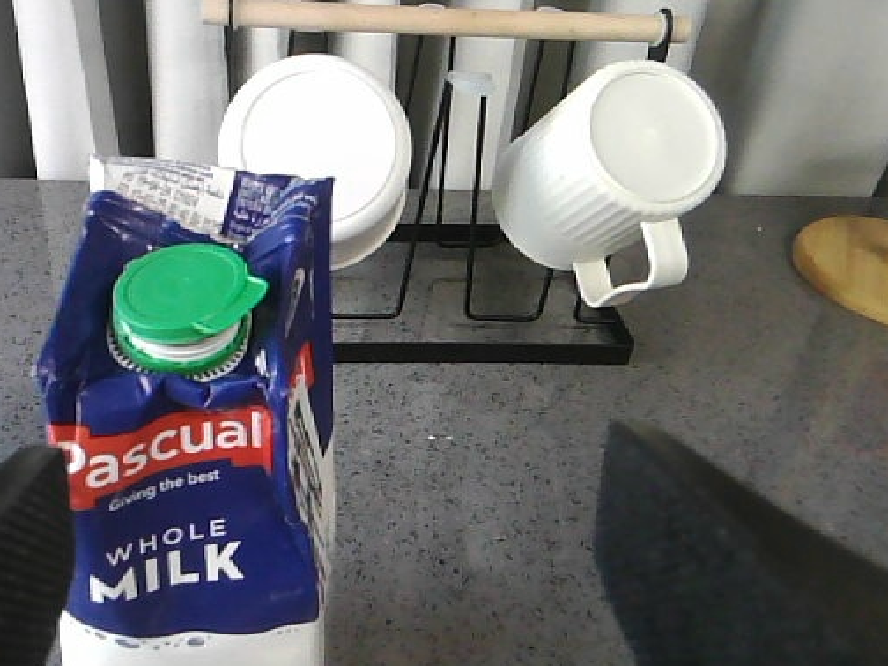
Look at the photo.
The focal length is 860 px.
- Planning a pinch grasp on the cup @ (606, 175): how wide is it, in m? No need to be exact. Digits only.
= 0.11
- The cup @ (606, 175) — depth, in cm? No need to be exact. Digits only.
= 38
